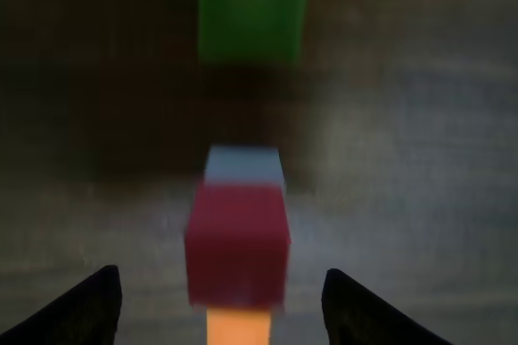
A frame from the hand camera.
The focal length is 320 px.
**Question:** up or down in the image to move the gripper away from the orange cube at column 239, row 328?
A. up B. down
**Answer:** A

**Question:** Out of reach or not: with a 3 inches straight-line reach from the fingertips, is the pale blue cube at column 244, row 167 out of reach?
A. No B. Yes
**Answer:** A

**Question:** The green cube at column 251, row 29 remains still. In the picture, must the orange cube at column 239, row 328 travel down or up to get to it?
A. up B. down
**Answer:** A

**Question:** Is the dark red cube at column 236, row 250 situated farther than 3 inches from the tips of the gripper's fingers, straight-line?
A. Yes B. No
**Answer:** B

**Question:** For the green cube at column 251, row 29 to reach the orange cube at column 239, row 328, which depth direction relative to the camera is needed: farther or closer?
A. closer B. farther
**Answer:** B

